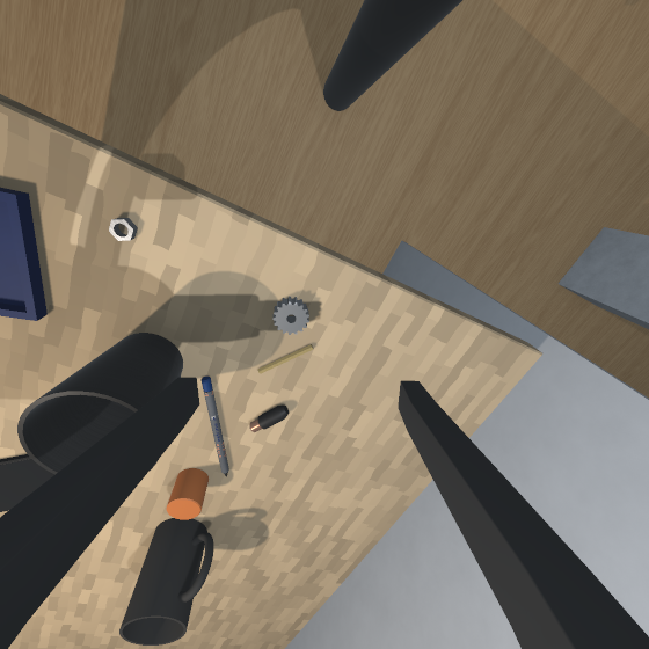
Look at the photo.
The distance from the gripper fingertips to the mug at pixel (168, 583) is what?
Roughly 14.5in.
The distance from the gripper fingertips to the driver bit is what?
Roughly 6.8in.
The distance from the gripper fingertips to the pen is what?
Roughly 9.2in.
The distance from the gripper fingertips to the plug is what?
Roughly 8.2in.
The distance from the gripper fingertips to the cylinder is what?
Roughly 11.5in.
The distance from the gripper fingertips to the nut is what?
Roughly 8.3in.
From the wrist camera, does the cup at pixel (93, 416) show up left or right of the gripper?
Left.
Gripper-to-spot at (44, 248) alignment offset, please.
8.4in to the left; 2.2in up.
